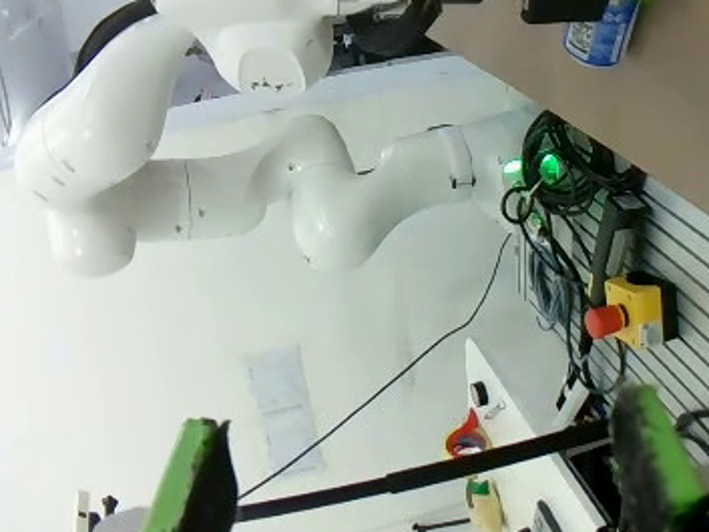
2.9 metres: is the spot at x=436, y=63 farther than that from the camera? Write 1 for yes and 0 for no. 0
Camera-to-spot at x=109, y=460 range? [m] From the viewpoint of this photo, the spot at x=109, y=460 is 2.28 metres away.
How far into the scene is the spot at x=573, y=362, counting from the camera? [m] The spot at x=573, y=362 lies at roughly 1.09 metres from the camera.
